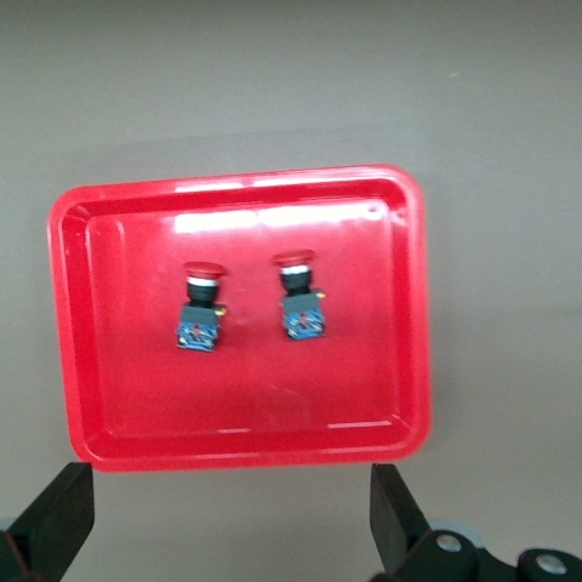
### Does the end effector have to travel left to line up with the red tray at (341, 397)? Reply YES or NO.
NO.

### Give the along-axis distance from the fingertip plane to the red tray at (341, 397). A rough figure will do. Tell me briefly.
0.28 m ahead.

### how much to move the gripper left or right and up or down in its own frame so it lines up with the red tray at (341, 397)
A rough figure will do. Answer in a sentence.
Move the gripper 0.08 m to the right and 0.06 m down.

